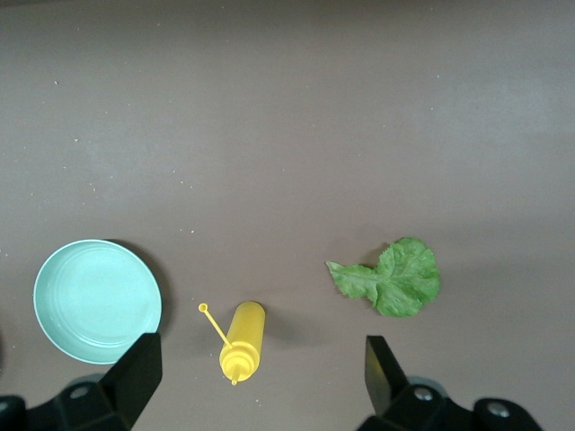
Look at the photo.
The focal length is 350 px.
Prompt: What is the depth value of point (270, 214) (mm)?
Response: 527 millimetres

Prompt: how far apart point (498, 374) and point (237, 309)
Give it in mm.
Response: 424 millimetres

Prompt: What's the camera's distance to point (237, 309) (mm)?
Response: 530 millimetres

